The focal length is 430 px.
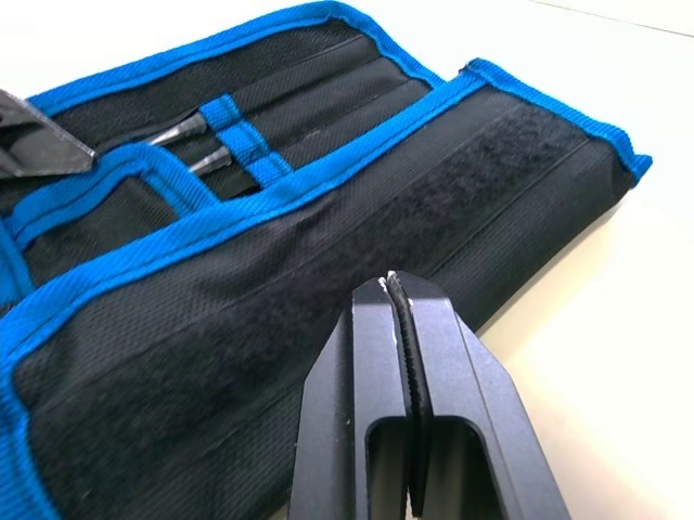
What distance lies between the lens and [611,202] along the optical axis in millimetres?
135

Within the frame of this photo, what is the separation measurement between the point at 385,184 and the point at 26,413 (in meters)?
0.11

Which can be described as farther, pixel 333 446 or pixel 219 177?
pixel 219 177

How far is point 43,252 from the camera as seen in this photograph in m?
0.13

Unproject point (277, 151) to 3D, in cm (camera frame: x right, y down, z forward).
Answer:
(-2.6, -3.8, 15.4)

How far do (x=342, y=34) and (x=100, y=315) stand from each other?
0.17 meters

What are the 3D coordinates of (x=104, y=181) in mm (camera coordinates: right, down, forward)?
(-84, -26, 144)

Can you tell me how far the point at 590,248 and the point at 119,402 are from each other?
14.1cm

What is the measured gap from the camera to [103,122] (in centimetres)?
15.7

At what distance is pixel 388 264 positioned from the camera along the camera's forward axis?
0.11 meters

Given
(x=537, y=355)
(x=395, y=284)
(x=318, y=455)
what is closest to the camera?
(x=318, y=455)

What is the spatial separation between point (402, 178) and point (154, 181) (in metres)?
0.09

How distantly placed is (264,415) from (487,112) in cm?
12.8

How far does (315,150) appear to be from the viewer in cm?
15.5

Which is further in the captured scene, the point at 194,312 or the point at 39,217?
the point at 39,217

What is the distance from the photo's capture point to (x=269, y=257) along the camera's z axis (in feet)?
0.36

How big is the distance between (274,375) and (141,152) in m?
0.10

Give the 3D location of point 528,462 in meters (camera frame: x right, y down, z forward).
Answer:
(0.022, 0.025, 0.051)

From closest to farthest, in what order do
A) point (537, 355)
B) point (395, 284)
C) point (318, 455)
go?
1. point (318, 455)
2. point (395, 284)
3. point (537, 355)

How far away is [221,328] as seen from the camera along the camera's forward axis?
0.10 metres

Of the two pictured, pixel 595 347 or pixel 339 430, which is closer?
pixel 339 430

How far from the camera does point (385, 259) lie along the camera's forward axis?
113 mm

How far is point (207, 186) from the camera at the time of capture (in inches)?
5.79
